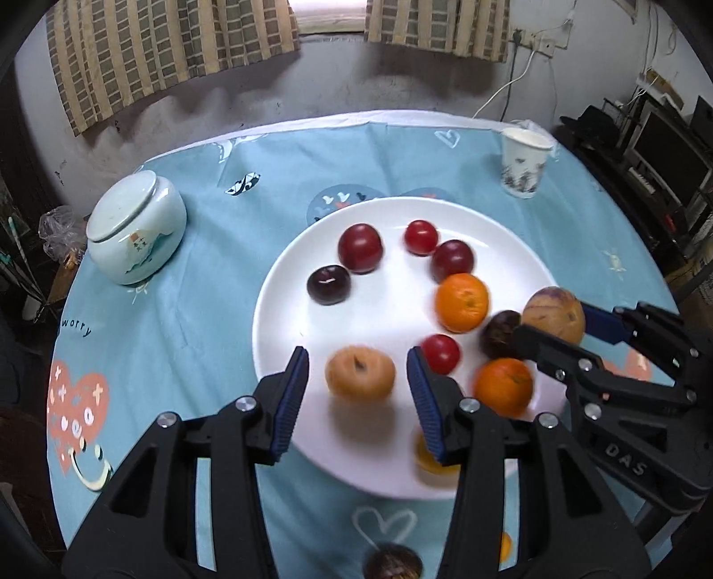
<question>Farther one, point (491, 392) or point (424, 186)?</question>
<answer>Point (424, 186).</answer>
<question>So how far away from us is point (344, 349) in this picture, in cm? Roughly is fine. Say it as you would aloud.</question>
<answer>Eighteen centimetres.</answer>
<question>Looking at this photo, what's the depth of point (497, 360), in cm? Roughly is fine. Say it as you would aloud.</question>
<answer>Sixteen centimetres.</answer>
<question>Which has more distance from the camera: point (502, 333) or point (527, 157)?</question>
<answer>Point (527, 157).</answer>
